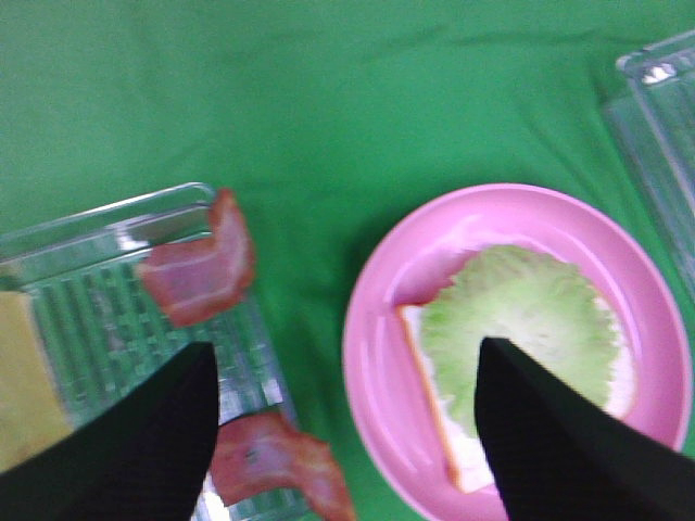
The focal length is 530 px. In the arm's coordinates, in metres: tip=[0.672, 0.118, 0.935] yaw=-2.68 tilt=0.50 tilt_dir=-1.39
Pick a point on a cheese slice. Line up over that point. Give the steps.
Cheese slice: at (35, 422)
Where the gripper would land: (286, 328)
Gap right in the picture ~ -0.126 m
Gap up in the picture ~ -0.045 m
Picture right, in the arm's axes = (cos(yaw), sin(yaw)) = (cos(-2.68), sin(-2.68)) = (-0.895, -0.445)
Picture up, in the arm's axes = (-sin(yaw), cos(yaw)) = (0.445, -0.895)
Move = gap right * picture right + gap up * picture up = -0.126 * (-0.895, -0.445) + (-0.045) * (0.445, -0.895) = (0.093, 0.096) m
New position = tip + move = (0.672, 0.118) + (0.093, 0.096) = (0.765, 0.214) m
Length of the move = sqrt(0.093**2 + 0.096**2) = 0.134 m
Lined up before the move (within 0.02 m)? 0.134 >= 0.02, so no
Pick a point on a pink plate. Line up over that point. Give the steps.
Pink plate: at (426, 249)
Where the gripper would land: (286, 328)
Gap right in the picture ~ 0.084 m
Gap up in the picture ~ 0.050 m
Picture right, in the arm's axes = (cos(yaw), sin(yaw)) = (cos(-2.68), sin(-2.68)) = (-0.895, -0.445)
Picture up, in the arm's axes = (-sin(yaw), cos(yaw)) = (0.445, -0.895)
Move = gap right * picture right + gap up * picture up = 0.084 * (-0.895, -0.445) + 0.050 * (0.445, -0.895) = (-0.053, -0.082) m
New position = tip + move = (0.672, 0.118) + (-0.053, -0.082) = (0.619, 0.036) m
Length of the move = sqrt((-0.053)**2 + (-0.082)**2) = 0.098 m
Lined up before the move (within 0.02 m)? 0.098 >= 0.02, so no
